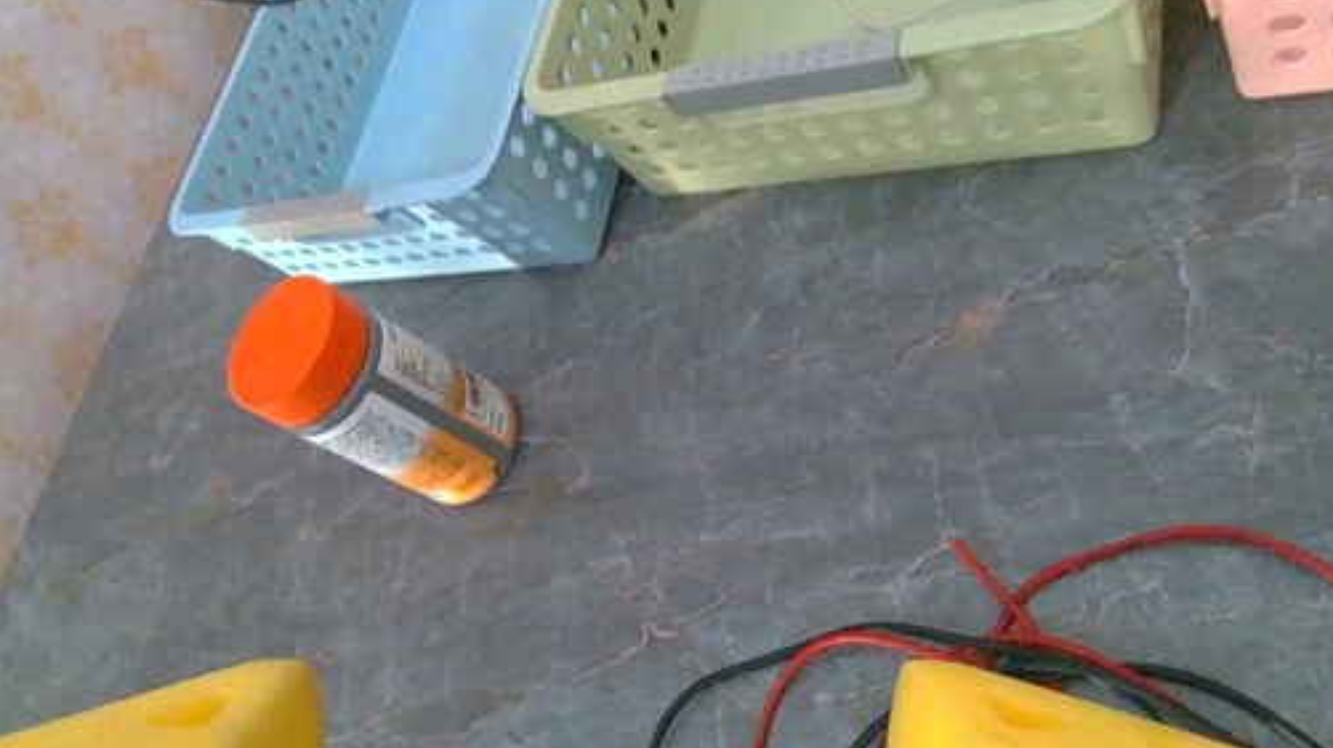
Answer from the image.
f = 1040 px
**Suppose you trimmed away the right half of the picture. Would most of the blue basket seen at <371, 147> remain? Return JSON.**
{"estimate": "yes"}

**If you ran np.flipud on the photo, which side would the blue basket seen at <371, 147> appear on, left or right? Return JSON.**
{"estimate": "left"}

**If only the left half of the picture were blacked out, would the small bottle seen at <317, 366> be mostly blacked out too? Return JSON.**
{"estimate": "yes"}

